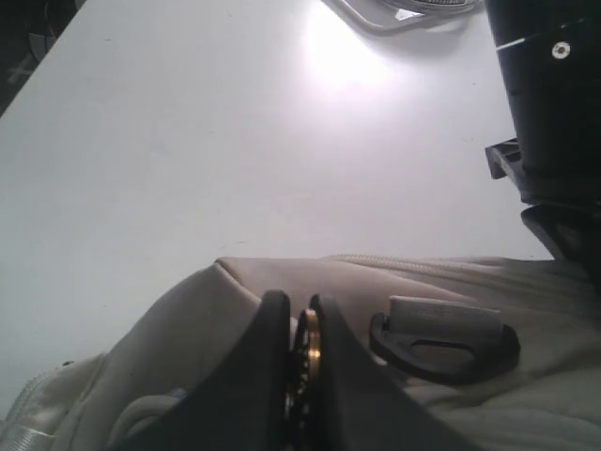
Of point [200, 132] and point [107, 32], is the latter farther from the camera? Yes
Of point [63, 272] and point [440, 221], is the latter farther from the camera? Yes
Of point [146, 230] and point [307, 78], is the latter farther from the camera? Yes
Is the gap between the camera and point [268, 111] smaller than 0.35 m? No
Based on this photo, what's the distance between point [200, 132] and point [146, 230]? 0.124 m
